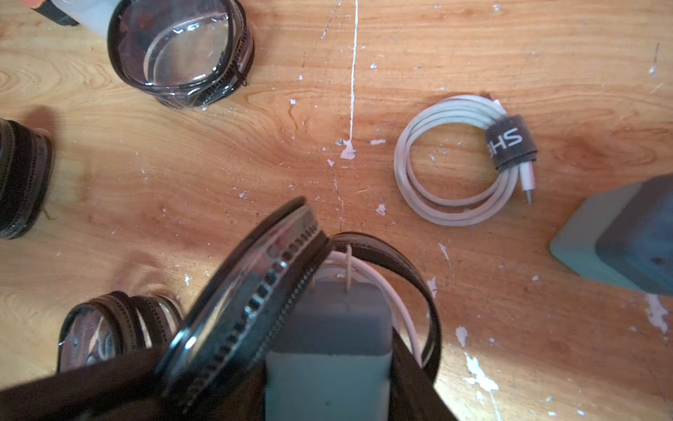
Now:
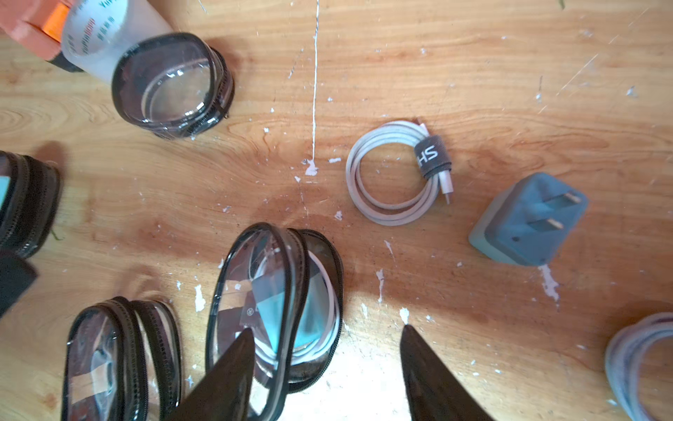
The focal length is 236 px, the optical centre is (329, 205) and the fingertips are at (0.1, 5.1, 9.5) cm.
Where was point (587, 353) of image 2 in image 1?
out of view
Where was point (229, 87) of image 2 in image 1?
[249, 47]
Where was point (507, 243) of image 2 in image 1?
[640, 264]
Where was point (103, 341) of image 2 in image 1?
[99, 343]
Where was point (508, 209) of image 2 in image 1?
[643, 220]
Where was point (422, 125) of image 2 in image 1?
[496, 102]
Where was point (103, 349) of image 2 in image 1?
[99, 352]
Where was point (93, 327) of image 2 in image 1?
[88, 326]
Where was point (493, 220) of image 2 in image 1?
[611, 232]
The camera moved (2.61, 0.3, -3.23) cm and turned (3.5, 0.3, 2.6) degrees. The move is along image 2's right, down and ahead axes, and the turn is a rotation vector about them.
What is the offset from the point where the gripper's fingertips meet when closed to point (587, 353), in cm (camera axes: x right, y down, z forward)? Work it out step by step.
In image 1: out of view, so can't triangulate
Depth ≈ 13.7 cm
Right of the camera ≈ 15.1 cm
Down from the camera ≈ 8.0 cm
Offset = (right, down, depth) − fingertips = (15.1, 8.0, 13.7) − (0.1, 5.1, 9.5) = (15.0, 2.9, 4.2) cm
Would the fingertips close on that exact spot? no
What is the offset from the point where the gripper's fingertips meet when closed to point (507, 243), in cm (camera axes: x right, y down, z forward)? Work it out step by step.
In image 1: (640, 264)
Lens distortion: small
With the camera's turn undone = (640, 264) rotated by (-3.5, -0.3, -2.6) degrees = (644, 265)
Shift in x = 644 − 507 = 137 px
Pixels from centre = 644 − 329 = 315 px
Depth = (focal length × move right − pixels from centre × move ahead) / shift = (236 × 2.61 − 315 × (-3.23)) / 137 = (615.96 − (-1017.45)) / 137 = 1633.41 / 137 = 11.9 cm
Right of the camera = (x − centre x) × depth / focal length = (507 − 329) × 11.9 / 236 = 9.0 cm
Down from the camera = (y − centre y) × depth / focal length = (243 − 205) × 11.9 / 236 = 1.9 cm
Offset = (right, down, depth) − fingertips = (9.0, 1.9, 11.9) − (0.1, 5.1, 9.5) = (8.9, -3.2, 2.4) cm
Would the fingertips close on that exact spot? no
